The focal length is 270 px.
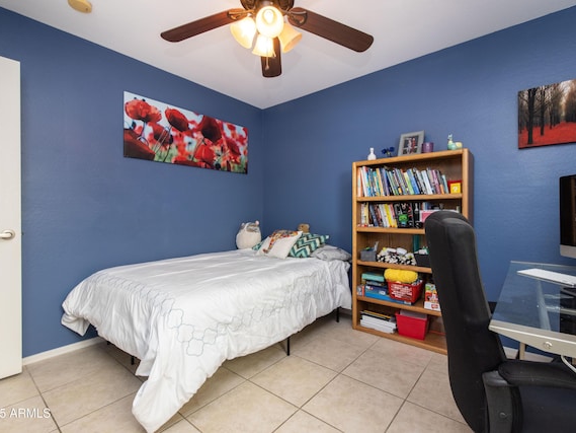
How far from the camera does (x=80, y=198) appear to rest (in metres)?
2.32

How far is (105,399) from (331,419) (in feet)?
4.34

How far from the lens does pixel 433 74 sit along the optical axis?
2.42m

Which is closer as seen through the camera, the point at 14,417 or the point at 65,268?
the point at 14,417

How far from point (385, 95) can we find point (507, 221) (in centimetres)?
159

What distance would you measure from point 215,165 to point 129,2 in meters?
1.57

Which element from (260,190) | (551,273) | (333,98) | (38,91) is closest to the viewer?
(551,273)

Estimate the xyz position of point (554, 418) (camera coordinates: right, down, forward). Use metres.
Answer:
(0.76, 0.57, 0.74)

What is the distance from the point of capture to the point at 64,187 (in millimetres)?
2248

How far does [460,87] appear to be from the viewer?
228 centimetres

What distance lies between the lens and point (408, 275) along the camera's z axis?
225 cm

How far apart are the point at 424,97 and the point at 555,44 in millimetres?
900

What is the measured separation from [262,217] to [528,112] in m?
2.94

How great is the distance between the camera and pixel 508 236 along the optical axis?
2.05 meters

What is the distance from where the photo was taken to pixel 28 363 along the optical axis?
209 cm

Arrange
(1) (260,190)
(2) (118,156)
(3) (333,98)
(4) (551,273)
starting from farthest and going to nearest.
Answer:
(1) (260,190), (3) (333,98), (2) (118,156), (4) (551,273)

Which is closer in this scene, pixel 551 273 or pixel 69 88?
pixel 551 273

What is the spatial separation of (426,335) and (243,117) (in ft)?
10.3

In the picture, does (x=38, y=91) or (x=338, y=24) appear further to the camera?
(x=38, y=91)

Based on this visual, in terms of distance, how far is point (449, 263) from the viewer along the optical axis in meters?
0.75

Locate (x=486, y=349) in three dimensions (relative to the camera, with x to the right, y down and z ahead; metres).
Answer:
(0.56, 0.37, 0.74)

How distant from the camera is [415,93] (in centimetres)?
252

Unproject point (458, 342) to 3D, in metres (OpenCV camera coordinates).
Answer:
(0.52, 0.38, 0.81)
